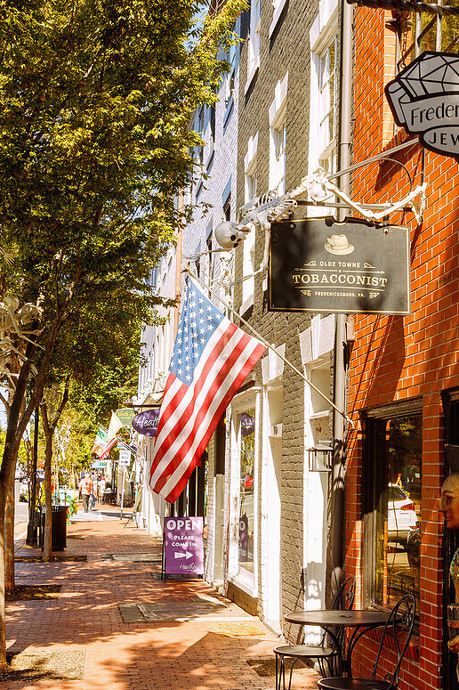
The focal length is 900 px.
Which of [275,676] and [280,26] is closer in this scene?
[275,676]

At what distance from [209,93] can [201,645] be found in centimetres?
639

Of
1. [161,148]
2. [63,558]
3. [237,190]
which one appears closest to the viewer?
[161,148]

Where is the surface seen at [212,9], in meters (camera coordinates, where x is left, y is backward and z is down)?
(0.27, -14.29, -5.23)

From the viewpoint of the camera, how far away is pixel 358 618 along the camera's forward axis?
635 centimetres

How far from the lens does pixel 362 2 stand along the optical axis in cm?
431

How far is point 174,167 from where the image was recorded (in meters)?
10.7

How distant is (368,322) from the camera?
7.65 meters

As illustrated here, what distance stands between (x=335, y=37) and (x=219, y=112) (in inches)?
374

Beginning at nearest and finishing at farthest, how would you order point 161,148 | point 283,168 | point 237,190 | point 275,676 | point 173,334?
point 275,676 → point 161,148 → point 283,168 → point 237,190 → point 173,334

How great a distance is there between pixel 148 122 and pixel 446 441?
544cm

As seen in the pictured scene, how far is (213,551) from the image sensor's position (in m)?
16.6

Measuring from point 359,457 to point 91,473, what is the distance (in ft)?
190

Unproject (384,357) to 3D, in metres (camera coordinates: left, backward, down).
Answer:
(-1.24, -7.12, 0.10)

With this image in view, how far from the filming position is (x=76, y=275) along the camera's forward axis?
36.4 feet

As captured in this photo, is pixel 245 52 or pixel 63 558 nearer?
pixel 245 52

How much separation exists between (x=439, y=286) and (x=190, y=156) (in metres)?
6.75

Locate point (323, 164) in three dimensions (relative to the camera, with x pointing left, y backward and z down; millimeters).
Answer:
(-1019, -9807, -1954)

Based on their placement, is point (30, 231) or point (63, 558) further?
point (63, 558)

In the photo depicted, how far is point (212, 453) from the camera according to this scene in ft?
55.4

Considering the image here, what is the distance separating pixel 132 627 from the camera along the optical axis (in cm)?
1141

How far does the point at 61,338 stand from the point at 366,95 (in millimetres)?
8515

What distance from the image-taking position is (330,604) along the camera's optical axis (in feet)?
24.9
